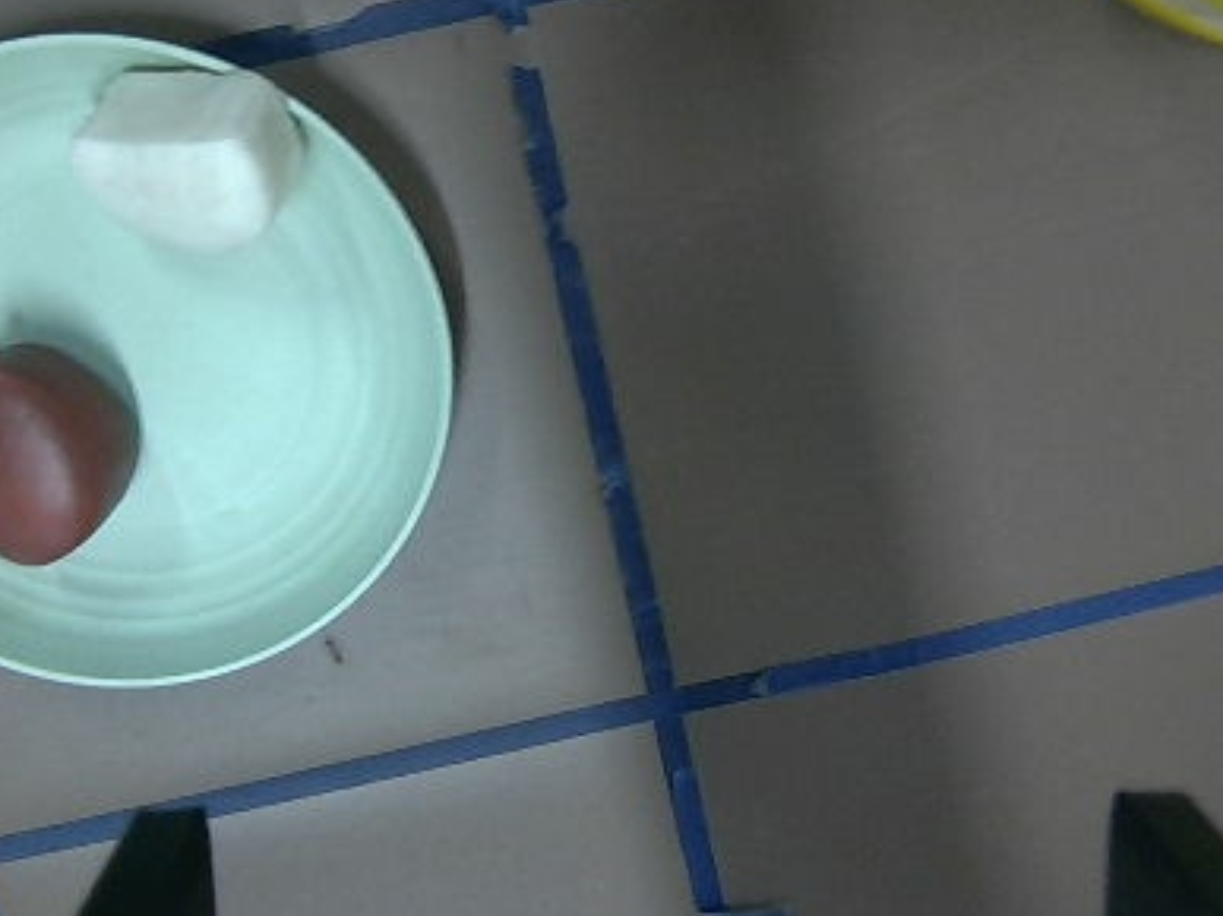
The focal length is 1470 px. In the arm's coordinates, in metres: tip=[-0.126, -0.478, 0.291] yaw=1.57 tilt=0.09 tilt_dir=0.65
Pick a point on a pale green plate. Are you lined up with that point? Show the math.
Pale green plate: pixel (279, 361)
Where the gripper would land: (526, 322)
Error right in the image ≈ -0.077 m
Error up in the image ≈ -0.008 m
Image right, in the arm's axes = (cos(yaw), sin(yaw)) = (cos(1.57), sin(1.57)) = (0.001, 1.000)
Image up, in the arm's axes = (-sin(yaw), cos(yaw)) = (-1.000, 0.001)
Move = error right * image right + error up * image up = -0.077 * (0.001, 1.000) + (-0.008) * (-1.000, 0.001) = (0.008, -0.077) m
Goal = tip + move = (-0.126, -0.478) + (0.008, -0.077) = (-0.118, -0.555) m
Length of the move = sqrt(0.008^2 + (-0.077)^2) = 0.077 m
Lined up (within 0.02 m)? 0.077 >= 0.02, so no
